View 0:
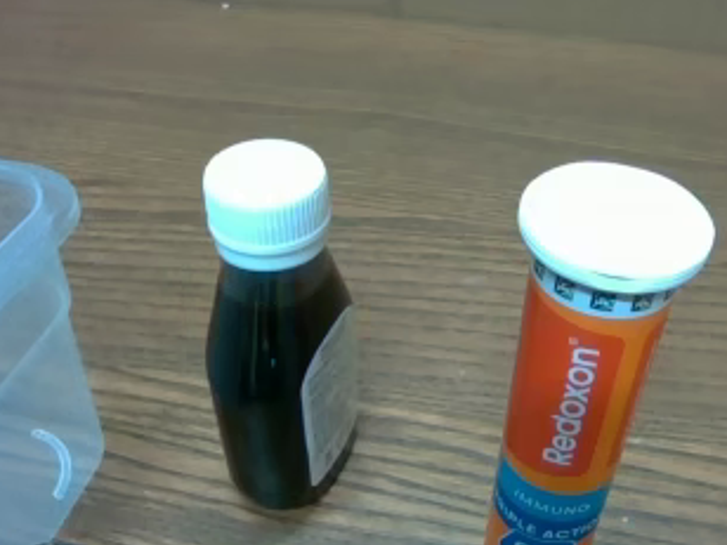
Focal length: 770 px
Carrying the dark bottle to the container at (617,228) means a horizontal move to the right in the frame.
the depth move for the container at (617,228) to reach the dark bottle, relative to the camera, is farther
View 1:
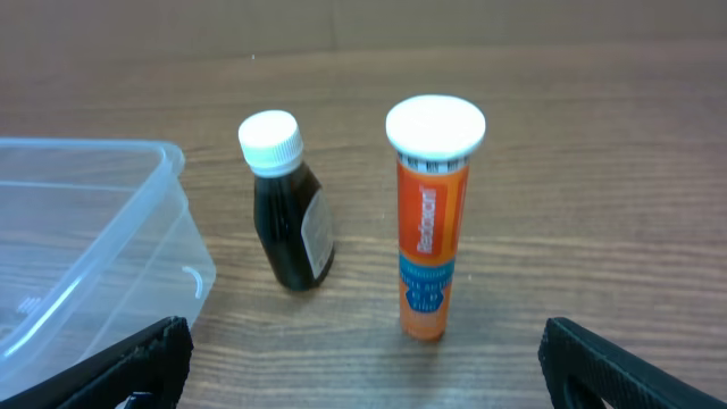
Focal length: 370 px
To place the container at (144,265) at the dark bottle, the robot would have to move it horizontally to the right in the image.
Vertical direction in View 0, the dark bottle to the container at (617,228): up.
